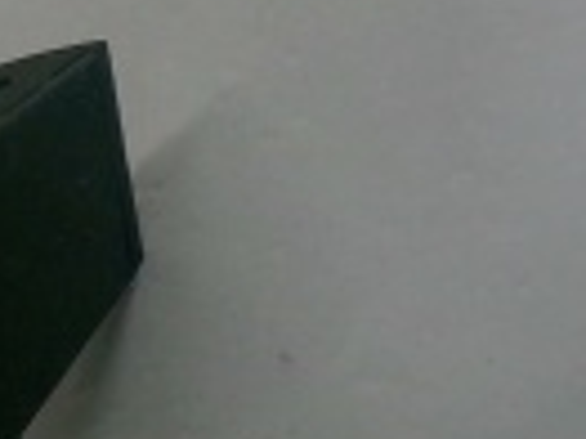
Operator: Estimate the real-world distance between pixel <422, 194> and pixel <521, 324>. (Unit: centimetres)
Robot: ~1.7 cm
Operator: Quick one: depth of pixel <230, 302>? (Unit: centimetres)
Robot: ~10.1 cm
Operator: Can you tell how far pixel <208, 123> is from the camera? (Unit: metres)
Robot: ~0.108 m
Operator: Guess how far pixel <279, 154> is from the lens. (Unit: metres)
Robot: ~0.105 m
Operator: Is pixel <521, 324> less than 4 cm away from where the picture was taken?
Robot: No
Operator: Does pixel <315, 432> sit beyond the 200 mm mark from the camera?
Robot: No
